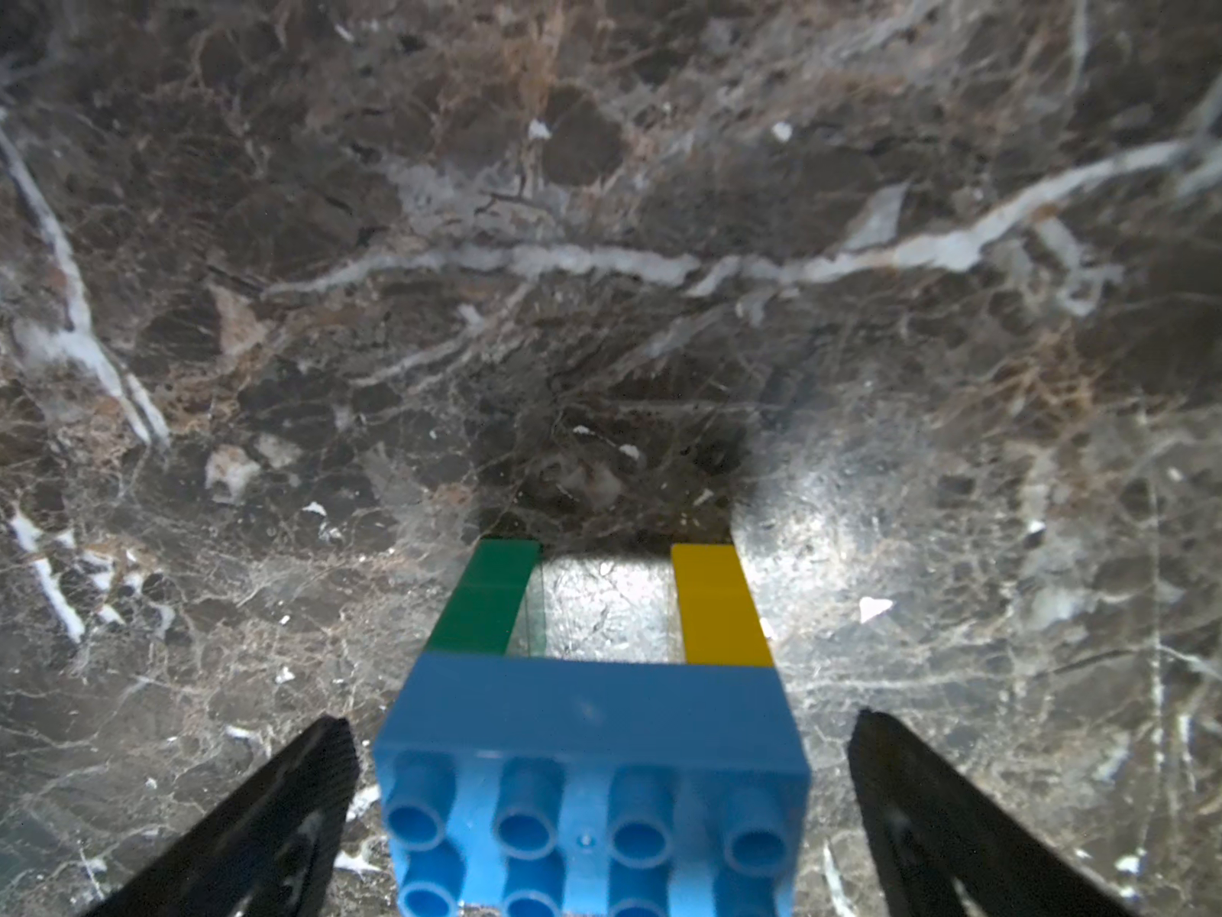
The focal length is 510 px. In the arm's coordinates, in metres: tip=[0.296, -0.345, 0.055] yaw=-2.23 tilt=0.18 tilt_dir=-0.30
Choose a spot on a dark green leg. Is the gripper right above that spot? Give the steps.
Dark green leg: pixel (486, 605)
Spot straight below the gripper: (594, 735)
Offset right in the image ≈ -0.023 m
Offset up in the image ≈ 0.016 m
Image right, in the arm's axes = (cos(yaw), sin(yaw)) = (cos(-2.23), sin(-2.23)) = (-0.612, -0.790)
Image up, in the arm's axes = (-sin(yaw), cos(yaw)) = (0.790, -0.612)
Move = offset right × image right + offset up × image up = -0.023 × (-0.612, -0.790) + 0.016 × (0.790, -0.612) = (0.027, 0.008) m
New position = tip + move = (0.296, -0.345) + (0.027, 0.008) = (0.323, -0.337) m
Distance to move = √(0.027² + 0.008²) = 0.028 m
Lined up (within 0.02 m)? 0.028 ≥ 0.02, so no
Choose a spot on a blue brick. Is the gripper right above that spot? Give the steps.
Blue brick: pixel (589, 716)
Spot straight below the gripper: (594, 735)
Offset right in the image ≈ 0.000 m
Offset up in the image ≈ 0.016 m
Image right, in the arm's axes = (cos(yaw), sin(yaw)) = (cos(-2.23), sin(-2.23)) = (-0.612, -0.790)
Image up, in the arm's axes = (-sin(yaw), cos(yaw)) = (0.790, -0.612)
Move = offset right × image right + offset up × image up = 0.000 × (-0.612, -0.790) + 0.016 × (0.790, -0.612) = (0.013, -0.010) m
New position = tip + move = (0.296, -0.345) + (0.013, -0.010) = (0.309, -0.355) m
Distance to move = √(0.013² + (-0.010)²) = 0.016 m
Lined up (within 0.02 m)? 0.016 < 0.02, so yes
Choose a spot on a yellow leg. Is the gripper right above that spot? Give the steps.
Yellow leg: pixel (719, 609)
Spot straight below the gripper: (594, 735)
Offset right in the image ≈ 0.024 m
Offset up in the image ≈ 0.018 m
Image right, in the arm's axes = (cos(yaw), sin(yaw)) = (cos(-2.23), sin(-2.23)) = (-0.612, -0.790)
Image up, in the arm's axes = (-sin(yaw), cos(yaw)) = (0.790, -0.612)
Move = offset right × image right + offset up × image up = 0.024 × (-0.612, -0.790) + 0.018 × (0.790, -0.612) = (0.000, -0.030) m
New position = tip + move = (0.296, -0.345) + (0.000, -0.030) = (0.296, -0.375) m
Distance to move = √(0.000² + (-0.030)²) = 0.030 m
Lined up (within 0.02 m)? 0.030 ≥ 0.02, so no
